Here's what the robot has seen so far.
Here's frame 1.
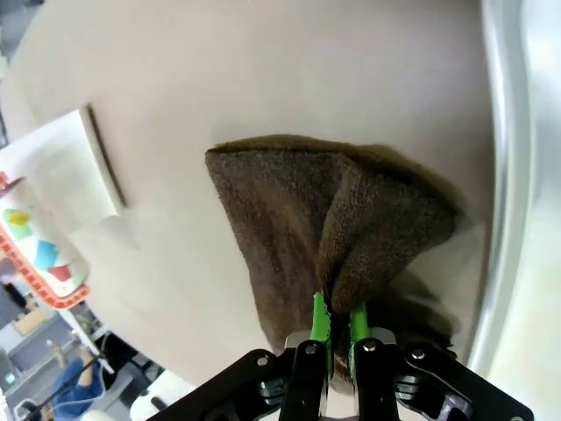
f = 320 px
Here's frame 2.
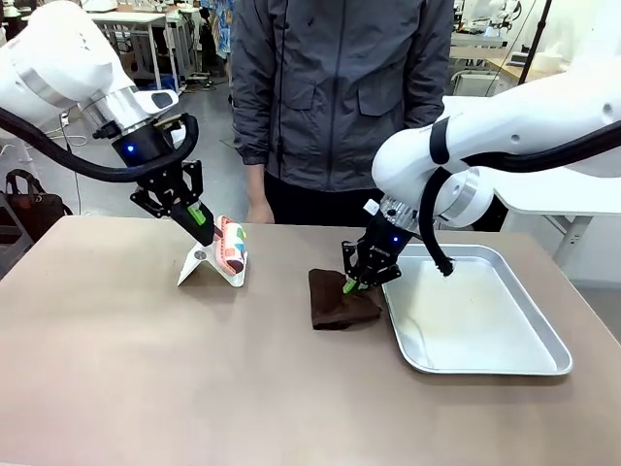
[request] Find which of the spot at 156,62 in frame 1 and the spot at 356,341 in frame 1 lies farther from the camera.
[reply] the spot at 156,62 in frame 1
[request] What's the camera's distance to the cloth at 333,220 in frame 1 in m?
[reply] 0.129 meters
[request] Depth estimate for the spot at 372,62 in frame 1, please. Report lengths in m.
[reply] 0.112 meters
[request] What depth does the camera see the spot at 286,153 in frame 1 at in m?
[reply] 0.141 meters
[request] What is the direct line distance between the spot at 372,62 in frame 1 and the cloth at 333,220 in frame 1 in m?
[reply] 0.066 meters
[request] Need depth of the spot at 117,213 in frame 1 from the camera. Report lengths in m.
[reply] 0.259 meters
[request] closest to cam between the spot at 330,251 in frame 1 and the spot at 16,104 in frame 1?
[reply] the spot at 330,251 in frame 1
